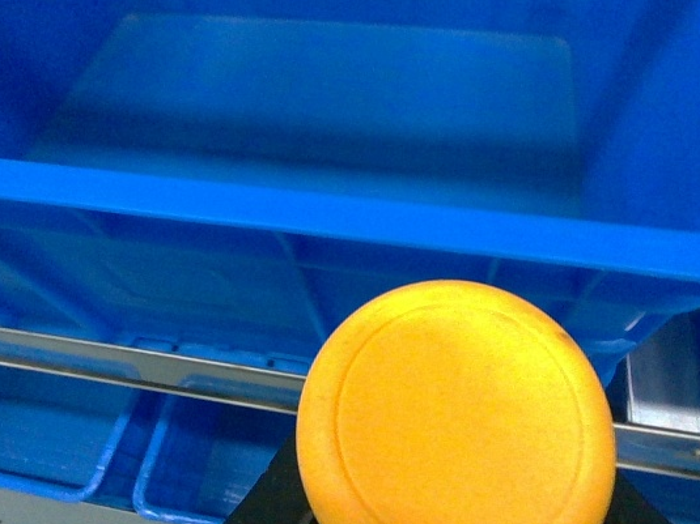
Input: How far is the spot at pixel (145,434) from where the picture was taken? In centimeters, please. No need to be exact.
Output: Depth: 68 cm.
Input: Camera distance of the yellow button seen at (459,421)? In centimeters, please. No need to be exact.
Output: Roughly 6 cm.
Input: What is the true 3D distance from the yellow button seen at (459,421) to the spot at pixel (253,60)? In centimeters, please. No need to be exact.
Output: About 43 cm, straight-line.
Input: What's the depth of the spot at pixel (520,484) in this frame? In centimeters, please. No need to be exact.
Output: 6 cm or so.
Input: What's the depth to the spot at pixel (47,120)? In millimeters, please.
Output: Close to 418 mm.
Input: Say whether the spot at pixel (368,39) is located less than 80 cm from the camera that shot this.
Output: yes
